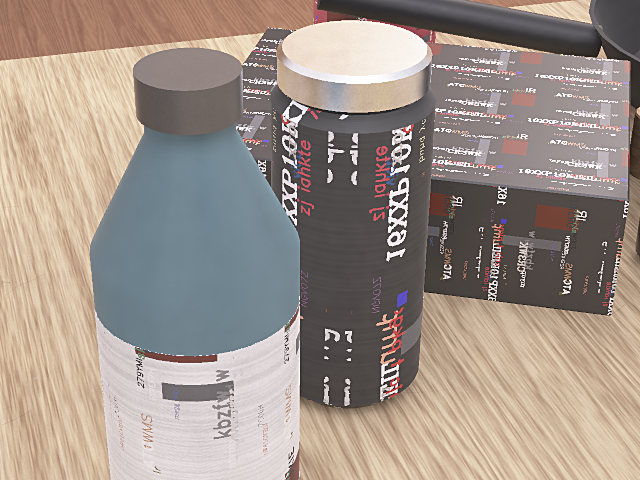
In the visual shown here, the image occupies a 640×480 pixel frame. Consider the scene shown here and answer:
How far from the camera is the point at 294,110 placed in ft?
1.487

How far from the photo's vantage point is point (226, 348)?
359mm

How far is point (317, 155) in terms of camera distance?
45.2 cm

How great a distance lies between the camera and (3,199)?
2.167 ft

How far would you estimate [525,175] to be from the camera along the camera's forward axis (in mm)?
560

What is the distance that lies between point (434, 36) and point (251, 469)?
0.501 m

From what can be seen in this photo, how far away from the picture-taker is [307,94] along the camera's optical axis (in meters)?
0.445

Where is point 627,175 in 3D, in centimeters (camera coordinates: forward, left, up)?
(56.1, -13.7, 2.9)

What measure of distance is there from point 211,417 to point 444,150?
0.247m

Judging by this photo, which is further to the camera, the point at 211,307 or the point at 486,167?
the point at 486,167

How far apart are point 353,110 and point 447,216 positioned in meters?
0.136

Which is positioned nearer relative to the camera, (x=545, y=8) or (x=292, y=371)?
(x=292, y=371)

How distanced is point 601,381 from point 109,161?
0.307 metres

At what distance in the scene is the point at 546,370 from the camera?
0.538 m

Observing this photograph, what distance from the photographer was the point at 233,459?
380mm

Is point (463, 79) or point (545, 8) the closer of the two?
point (463, 79)

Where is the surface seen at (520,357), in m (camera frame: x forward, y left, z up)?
(0.546, -0.087, -0.051)

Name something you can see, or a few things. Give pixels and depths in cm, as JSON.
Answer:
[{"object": "bottle", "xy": [197, 289], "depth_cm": 34.8}]
